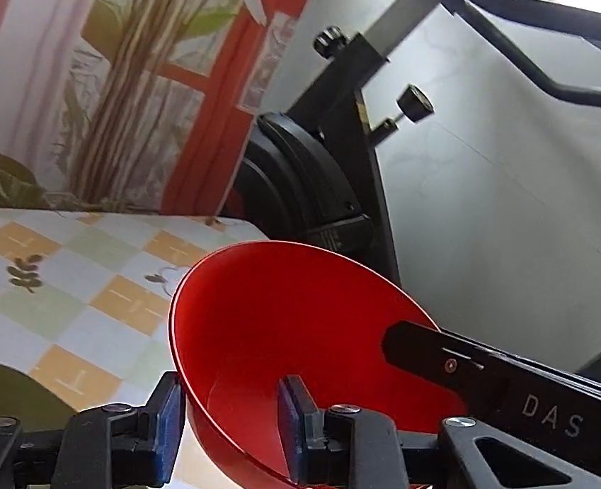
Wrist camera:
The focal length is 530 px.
* **point <138, 341> camera depth:** 38.9 centimeters
* **point <143, 12> camera depth:** 54.1 centimeters
* **point <523, 422> camera depth:** 13.4 centimeters
* **point <354, 205> camera depth:** 80.7 centimeters
* **point <432, 205> camera depth:** 103.6 centimeters
* **point <78, 121> camera depth:** 57.2 centimeters
